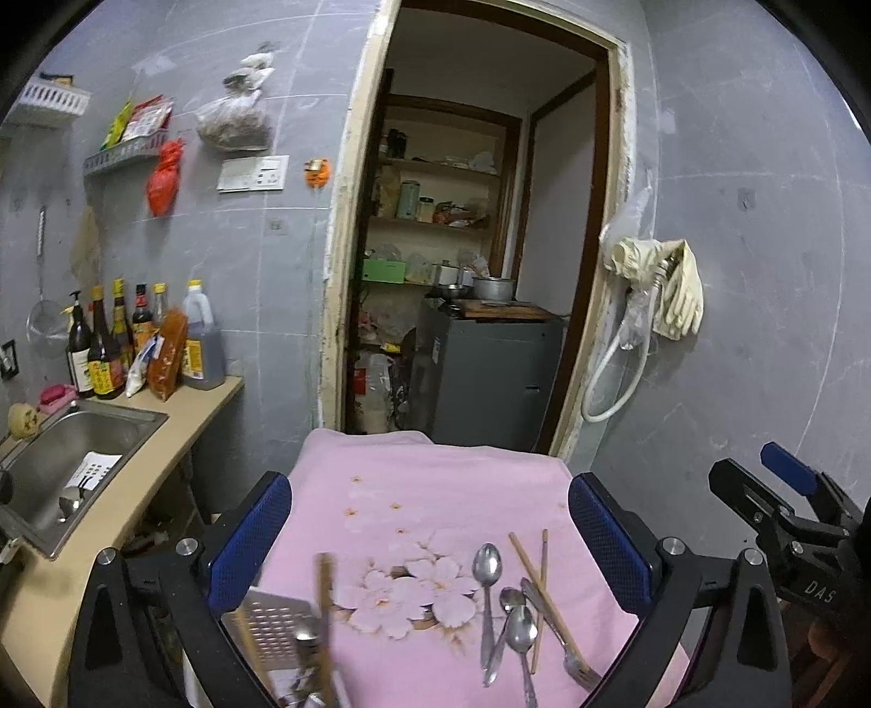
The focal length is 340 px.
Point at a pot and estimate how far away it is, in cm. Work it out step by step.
Position in the image: (488, 288)
Endpoints: (473, 287), (513, 291)
Size in pixels = √((513 − 473)² + (291 − 287)²) = 40 px
Actual size ≈ 18.0 cm
Depth = focal length × actual size ÷ size in pixels = 340 × 18.0 ÷ 40 = 153.0 cm
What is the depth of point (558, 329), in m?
1.248
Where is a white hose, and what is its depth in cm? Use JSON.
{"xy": [657, 281], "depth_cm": 63.1}
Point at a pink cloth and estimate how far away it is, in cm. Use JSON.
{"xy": [391, 500], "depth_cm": 45.5}
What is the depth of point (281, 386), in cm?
78.2
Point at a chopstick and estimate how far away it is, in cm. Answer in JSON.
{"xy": [537, 647], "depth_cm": 25.8}
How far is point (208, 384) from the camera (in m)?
0.656
